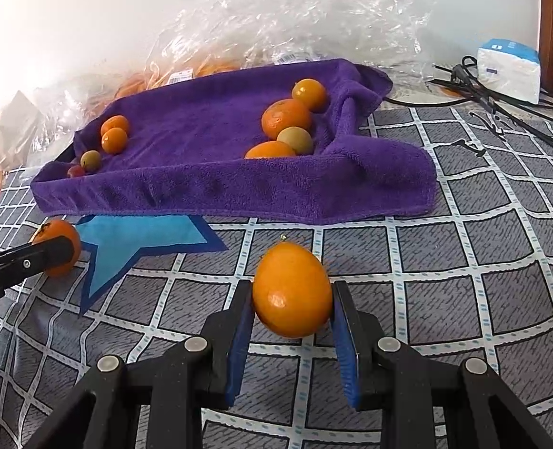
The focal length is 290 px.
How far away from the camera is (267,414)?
0.104 m

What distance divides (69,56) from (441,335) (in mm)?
809

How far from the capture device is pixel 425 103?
26.3cm

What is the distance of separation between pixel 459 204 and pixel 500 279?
0.059 metres

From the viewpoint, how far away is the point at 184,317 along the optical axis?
14.8 centimetres

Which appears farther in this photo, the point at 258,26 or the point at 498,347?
the point at 258,26

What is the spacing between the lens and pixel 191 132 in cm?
29.2

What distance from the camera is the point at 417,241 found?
15.0 cm

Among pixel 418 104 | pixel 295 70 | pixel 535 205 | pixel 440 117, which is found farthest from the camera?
pixel 295 70

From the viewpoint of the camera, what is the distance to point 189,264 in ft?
0.571

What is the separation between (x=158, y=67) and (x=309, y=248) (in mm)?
432

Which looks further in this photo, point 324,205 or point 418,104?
point 418,104

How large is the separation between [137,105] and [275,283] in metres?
0.373

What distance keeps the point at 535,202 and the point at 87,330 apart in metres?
0.305

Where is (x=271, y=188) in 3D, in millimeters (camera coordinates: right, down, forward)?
(-3, -21, 174)

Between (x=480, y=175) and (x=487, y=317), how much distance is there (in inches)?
4.10

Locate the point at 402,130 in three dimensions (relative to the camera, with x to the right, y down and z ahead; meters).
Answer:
(0.109, -0.081, 0.229)

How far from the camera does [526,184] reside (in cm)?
15.4

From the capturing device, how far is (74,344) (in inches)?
5.54

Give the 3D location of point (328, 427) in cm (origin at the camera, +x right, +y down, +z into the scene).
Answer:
(2.0, 8.2, 9.6)

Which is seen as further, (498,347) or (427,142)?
(427,142)

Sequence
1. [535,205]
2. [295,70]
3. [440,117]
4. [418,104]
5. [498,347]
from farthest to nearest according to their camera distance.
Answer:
[295,70] → [418,104] → [440,117] → [535,205] → [498,347]

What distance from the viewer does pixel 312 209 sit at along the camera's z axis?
0.566ft
